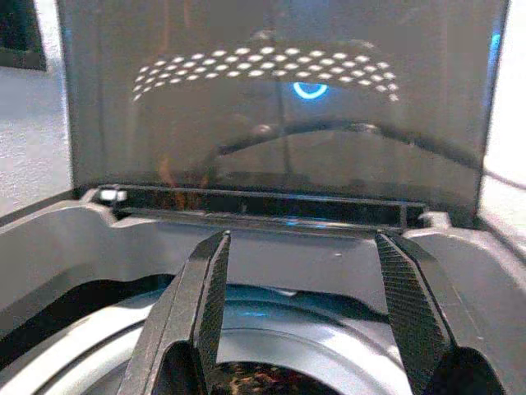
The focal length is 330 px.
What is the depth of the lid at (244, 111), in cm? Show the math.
Actual size ≈ 39.9 cm
Edge pixels: (71, 111), (488, 111)
Apparent size = 488 − 71 = 417 px
Depth = focal length × actual size ÷ apparent size = 330 × 39.9 ÷ 417 = 31.6 cm
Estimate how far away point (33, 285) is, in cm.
31.0
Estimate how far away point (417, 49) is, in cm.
27.4
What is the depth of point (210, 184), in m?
0.35
